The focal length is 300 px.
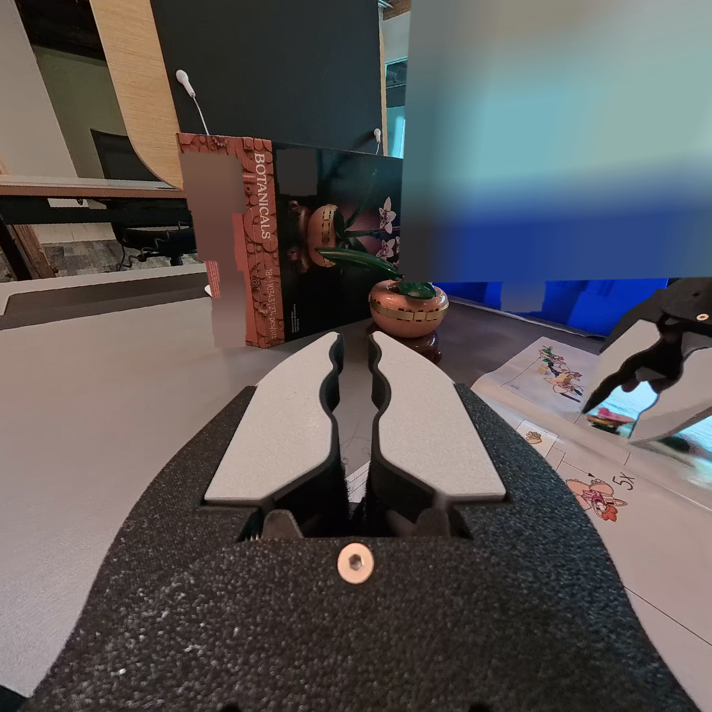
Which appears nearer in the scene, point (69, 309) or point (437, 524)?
point (437, 524)

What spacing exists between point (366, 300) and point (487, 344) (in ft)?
0.541

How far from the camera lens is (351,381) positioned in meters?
0.288

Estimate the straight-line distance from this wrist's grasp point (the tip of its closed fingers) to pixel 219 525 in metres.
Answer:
0.099

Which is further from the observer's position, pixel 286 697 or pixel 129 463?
pixel 129 463

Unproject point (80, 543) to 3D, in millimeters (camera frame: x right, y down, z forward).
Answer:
(-140, 95, 151)

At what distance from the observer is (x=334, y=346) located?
0.115 meters

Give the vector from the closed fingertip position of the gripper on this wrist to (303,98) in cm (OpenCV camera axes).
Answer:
(-6.4, -30.8, 22.3)

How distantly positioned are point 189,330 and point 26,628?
0.277 meters

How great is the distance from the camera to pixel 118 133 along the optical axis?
14.171ft

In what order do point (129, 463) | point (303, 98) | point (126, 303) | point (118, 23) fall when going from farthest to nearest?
point (126, 303)
point (303, 98)
point (118, 23)
point (129, 463)

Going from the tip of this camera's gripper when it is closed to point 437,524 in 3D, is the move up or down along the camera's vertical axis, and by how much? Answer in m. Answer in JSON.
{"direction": "down", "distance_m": 0.042}

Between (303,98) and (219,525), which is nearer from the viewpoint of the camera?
(219,525)

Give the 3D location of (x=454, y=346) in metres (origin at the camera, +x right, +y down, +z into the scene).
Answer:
(0.119, -0.012, 0.363)

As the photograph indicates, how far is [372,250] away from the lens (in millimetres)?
367

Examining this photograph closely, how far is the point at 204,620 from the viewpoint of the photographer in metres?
0.044

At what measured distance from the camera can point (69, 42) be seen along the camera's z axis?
3.854 m

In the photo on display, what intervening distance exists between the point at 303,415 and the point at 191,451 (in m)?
0.029

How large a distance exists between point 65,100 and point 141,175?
12.012 ft

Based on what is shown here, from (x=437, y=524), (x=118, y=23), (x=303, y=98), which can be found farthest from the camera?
(x=303, y=98)

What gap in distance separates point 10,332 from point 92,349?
105mm

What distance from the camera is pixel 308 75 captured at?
0.365 m

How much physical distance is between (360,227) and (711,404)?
325 mm

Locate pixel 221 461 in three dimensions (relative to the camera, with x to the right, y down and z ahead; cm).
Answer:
(-3.2, 2.5, 7.2)

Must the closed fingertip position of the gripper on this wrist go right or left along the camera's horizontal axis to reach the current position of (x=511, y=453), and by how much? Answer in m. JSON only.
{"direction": "right", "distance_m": 0.038}

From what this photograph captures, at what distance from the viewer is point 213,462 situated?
72mm

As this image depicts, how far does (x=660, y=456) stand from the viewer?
22.6cm
